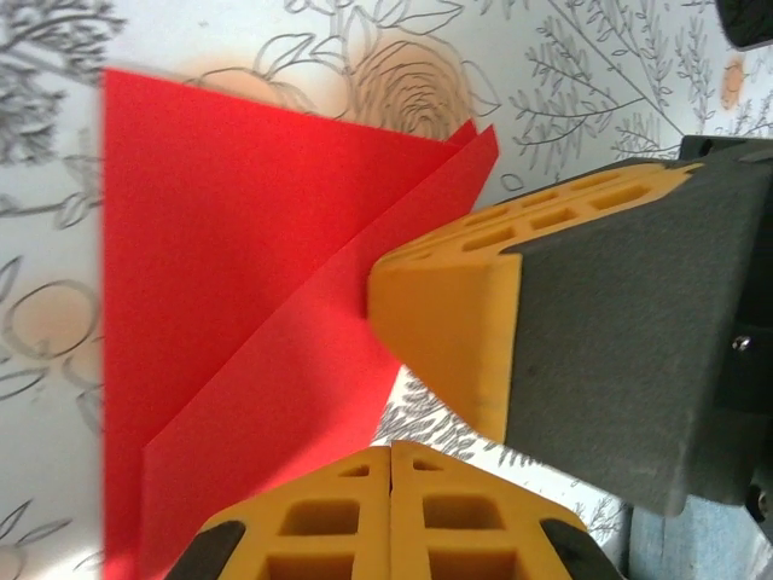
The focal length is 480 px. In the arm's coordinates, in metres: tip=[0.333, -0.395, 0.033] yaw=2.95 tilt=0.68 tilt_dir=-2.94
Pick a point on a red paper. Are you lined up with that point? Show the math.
Red paper: at (254, 214)
Where the gripper would land if lowered straight down: (338, 428)
Offset right in the picture ≈ -0.017 m
Offset up in the picture ≈ 0.050 m
Picture right, in the arm's axes = (cos(yaw), sin(yaw)) = (cos(2.95), sin(2.95)) = (-0.982, 0.190)
Picture up, in the arm's axes = (-sin(yaw), cos(yaw)) = (-0.190, -0.982)
Move = offset right × picture right + offset up × picture up = -0.017 × (-0.982, 0.190) + 0.050 × (-0.190, -0.982) = (0.007, -0.052) m
Target = tip + move = (0.333, -0.395) + (0.007, -0.052) = (0.340, -0.447) m
Distance to move = √(0.007² + (-0.052)²) = 0.052 m
Lined up (within 0.02 m)? 0.052 ≥ 0.02, so no
